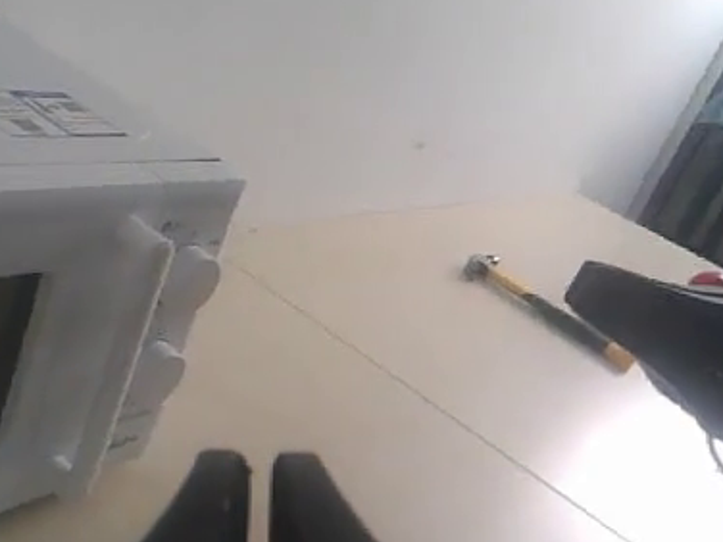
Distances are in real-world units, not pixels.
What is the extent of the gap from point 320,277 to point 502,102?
1.843 ft

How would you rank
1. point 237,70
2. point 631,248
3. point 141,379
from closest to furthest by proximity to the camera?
point 141,379 < point 237,70 < point 631,248

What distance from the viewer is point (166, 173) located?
0.54m

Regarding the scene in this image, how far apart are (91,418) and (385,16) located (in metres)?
0.76

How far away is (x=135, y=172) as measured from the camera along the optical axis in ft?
1.71

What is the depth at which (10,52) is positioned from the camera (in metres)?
0.64

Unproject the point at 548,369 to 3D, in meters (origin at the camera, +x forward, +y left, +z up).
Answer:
(1.176, -0.226, -0.121)

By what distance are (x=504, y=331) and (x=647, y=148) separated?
1198mm

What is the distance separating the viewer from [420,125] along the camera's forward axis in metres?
1.40

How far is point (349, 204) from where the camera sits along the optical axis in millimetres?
1361

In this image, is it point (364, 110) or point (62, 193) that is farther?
point (364, 110)

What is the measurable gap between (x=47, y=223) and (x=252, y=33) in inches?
23.20

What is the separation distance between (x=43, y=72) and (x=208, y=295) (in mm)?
190

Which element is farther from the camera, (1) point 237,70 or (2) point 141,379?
(1) point 237,70

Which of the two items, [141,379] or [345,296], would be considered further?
[345,296]

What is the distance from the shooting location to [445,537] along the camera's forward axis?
78.3 centimetres

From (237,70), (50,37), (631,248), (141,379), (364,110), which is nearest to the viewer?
(141,379)

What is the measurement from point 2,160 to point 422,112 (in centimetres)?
96.9

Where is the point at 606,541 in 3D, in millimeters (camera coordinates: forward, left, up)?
(871, -218, -243)

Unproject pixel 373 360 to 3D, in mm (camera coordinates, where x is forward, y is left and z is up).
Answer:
(1027, -13, -97)

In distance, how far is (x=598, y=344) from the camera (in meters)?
1.32

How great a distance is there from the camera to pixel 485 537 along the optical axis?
80.6 centimetres

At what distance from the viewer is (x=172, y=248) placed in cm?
50.9
